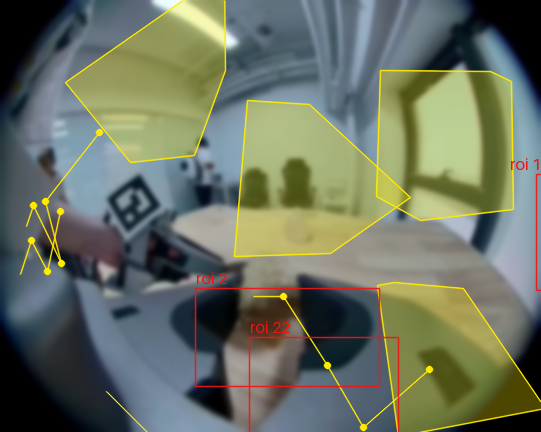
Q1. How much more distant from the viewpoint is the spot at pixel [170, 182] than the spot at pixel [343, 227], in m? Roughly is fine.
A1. About 1.7 m

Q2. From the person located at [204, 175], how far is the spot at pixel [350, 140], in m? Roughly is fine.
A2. About 2.4 m

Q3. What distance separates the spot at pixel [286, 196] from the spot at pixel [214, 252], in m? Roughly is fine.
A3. About 2.1 m

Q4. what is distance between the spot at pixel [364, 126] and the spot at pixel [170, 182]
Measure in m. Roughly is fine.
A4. About 3.5 m

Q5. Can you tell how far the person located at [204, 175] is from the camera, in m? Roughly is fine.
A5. About 2.0 m

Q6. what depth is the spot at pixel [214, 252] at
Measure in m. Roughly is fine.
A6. About 0.3 m

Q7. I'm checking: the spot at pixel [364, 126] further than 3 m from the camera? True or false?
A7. False

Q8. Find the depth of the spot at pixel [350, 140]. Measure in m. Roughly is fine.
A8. About 1.5 m

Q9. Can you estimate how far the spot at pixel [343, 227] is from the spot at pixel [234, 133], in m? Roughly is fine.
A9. About 3.0 m

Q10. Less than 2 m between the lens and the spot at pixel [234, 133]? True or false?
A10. False

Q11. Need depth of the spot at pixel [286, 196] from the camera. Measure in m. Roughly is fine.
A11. About 2.4 m

